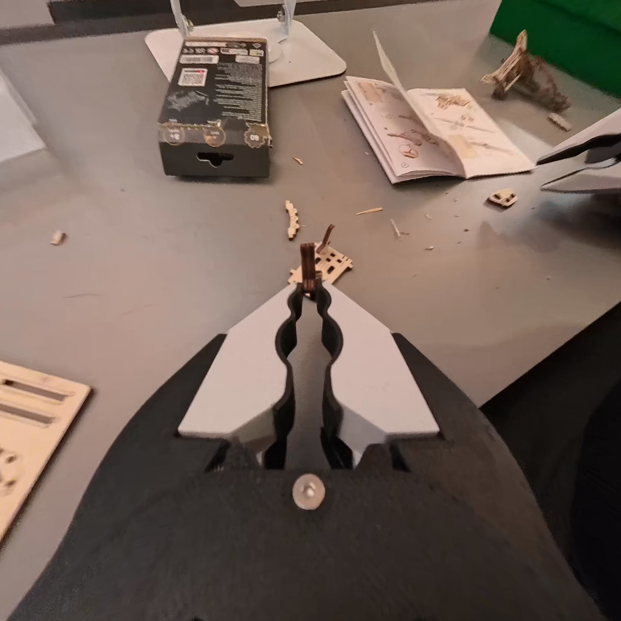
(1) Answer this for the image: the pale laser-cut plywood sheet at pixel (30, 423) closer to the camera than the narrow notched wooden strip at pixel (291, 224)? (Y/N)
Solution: Y
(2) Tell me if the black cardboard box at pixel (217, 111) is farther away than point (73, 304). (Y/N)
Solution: Y
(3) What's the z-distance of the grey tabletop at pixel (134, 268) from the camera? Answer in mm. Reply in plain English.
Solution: 193 millimeters.
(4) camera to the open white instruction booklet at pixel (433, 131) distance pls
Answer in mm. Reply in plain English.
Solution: Roughly 220 millimeters.
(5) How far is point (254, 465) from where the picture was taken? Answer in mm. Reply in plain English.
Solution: The depth is 57 millimeters.
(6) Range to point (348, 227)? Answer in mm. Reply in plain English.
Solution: Looks like 228 millimeters.
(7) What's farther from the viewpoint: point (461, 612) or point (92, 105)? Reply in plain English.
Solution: Point (92, 105) is farther.
